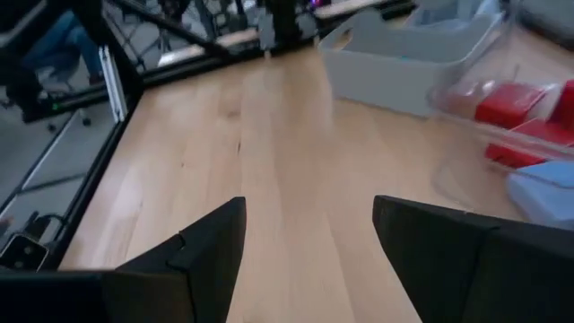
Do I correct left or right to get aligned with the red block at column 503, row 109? right
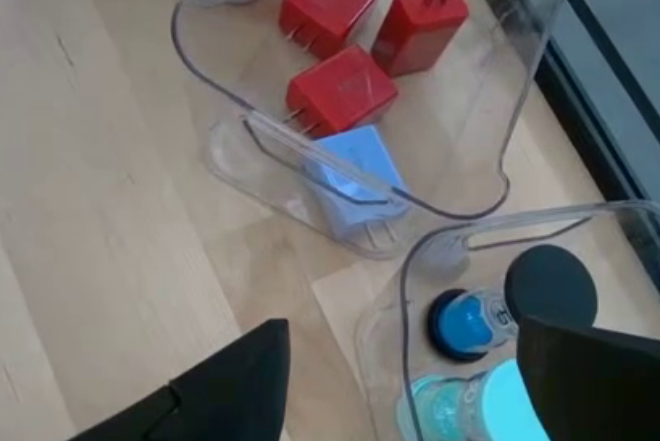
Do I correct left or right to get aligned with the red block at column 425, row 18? right
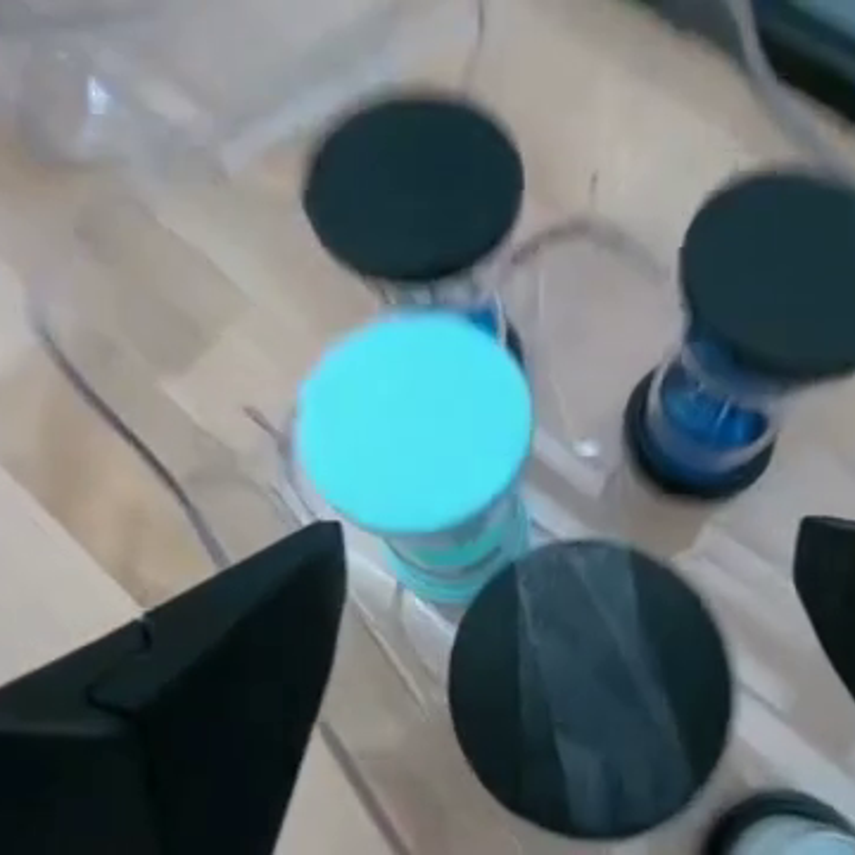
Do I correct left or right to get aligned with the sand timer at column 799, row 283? right
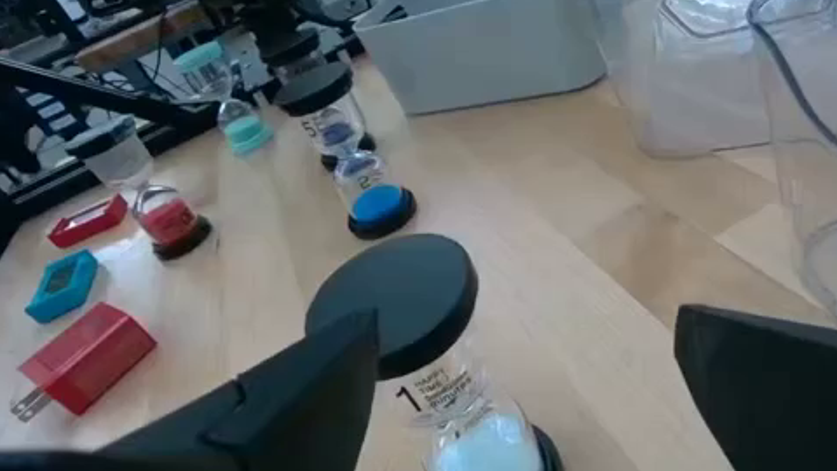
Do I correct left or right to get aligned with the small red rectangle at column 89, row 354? left
